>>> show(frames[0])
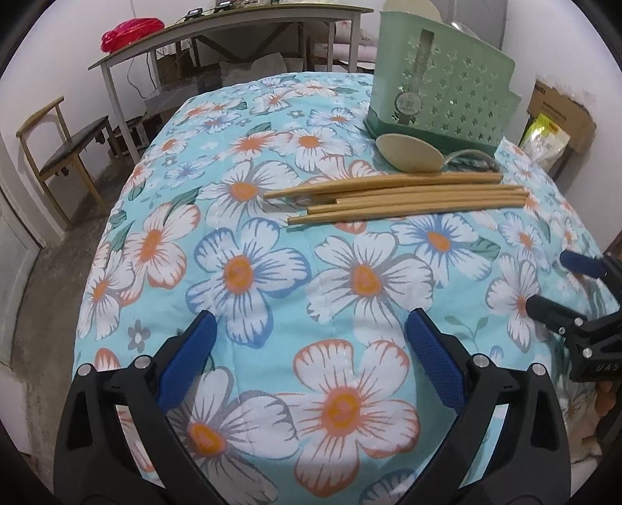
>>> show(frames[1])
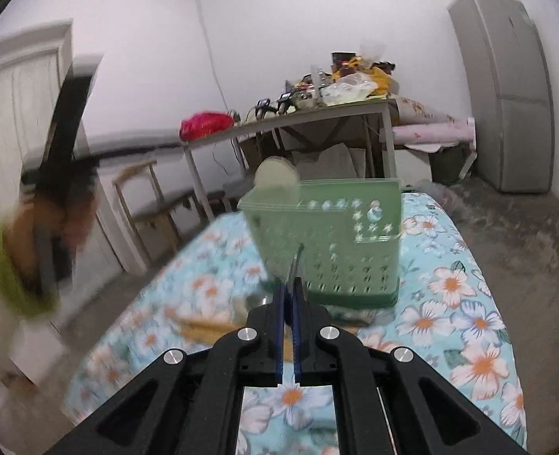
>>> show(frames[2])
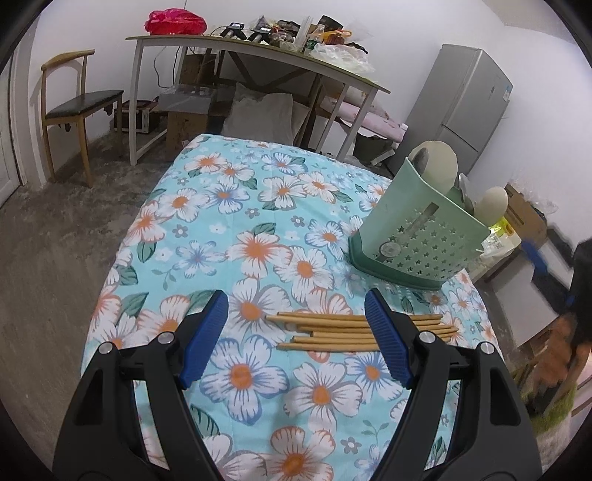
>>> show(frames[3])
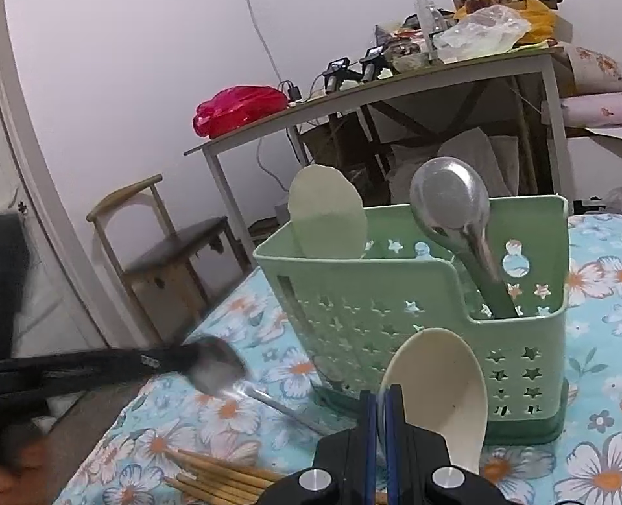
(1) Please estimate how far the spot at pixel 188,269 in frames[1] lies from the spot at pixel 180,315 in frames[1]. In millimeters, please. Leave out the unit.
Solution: 141
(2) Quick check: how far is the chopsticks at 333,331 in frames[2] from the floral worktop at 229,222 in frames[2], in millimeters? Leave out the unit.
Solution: 166
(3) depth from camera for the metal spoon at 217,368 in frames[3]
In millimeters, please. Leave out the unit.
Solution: 240
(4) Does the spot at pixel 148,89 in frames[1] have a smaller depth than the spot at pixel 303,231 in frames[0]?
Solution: No.
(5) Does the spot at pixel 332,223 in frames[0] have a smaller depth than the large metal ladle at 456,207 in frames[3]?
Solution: Yes.
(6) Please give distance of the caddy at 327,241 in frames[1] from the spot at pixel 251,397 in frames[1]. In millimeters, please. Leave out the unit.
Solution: 180
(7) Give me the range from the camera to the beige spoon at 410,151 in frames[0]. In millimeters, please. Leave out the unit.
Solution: 163
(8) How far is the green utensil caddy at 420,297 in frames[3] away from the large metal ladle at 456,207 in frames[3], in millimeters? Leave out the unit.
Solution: 59
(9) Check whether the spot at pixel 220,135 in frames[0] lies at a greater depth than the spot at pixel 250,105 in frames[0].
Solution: No.
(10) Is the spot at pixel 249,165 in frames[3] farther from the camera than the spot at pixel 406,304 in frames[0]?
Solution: Yes.
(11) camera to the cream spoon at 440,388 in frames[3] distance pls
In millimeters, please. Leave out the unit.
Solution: 133
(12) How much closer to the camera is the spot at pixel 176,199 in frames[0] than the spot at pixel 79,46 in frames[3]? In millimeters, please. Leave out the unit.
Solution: 1299
